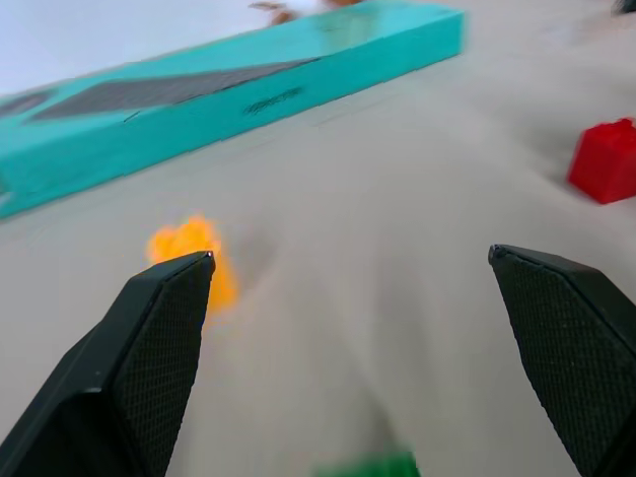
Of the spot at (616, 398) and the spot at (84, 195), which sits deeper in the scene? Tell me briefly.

The spot at (84, 195) is the farther one.

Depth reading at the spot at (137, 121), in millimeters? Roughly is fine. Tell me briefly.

Somewhere near 337 millimeters.

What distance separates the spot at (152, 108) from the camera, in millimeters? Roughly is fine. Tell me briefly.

Maybe 343 millimeters.

